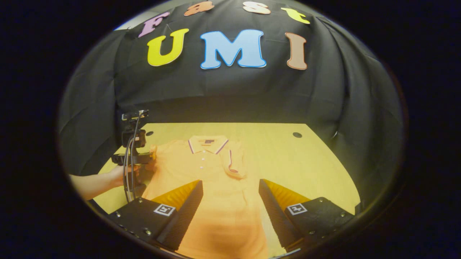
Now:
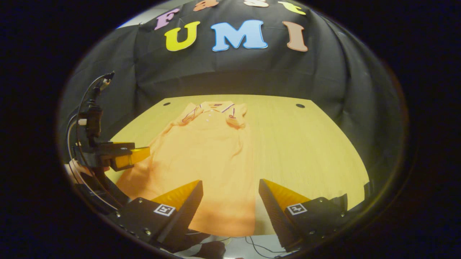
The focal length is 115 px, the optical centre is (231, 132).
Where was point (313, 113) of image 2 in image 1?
[309, 142]
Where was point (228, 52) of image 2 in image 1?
[219, 71]
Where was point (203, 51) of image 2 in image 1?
[190, 68]
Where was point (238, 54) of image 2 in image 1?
[231, 74]
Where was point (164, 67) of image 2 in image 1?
[145, 86]
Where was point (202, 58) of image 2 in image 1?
[188, 77]
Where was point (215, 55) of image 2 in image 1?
[204, 75]
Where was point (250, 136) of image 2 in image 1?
[254, 188]
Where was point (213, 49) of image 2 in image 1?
[201, 66]
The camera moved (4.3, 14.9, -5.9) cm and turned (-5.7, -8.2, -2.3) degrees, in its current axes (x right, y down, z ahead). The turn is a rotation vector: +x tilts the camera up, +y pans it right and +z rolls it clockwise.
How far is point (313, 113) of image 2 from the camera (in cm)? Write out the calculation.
In image 1: (309, 142)
Lens distortion: too large to triangulate
Depth by eye ≈ 46.9 cm
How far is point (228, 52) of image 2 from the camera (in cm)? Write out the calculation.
In image 1: (219, 71)
Lens distortion: too large to triangulate
Depth by eye ≈ 55.4 cm
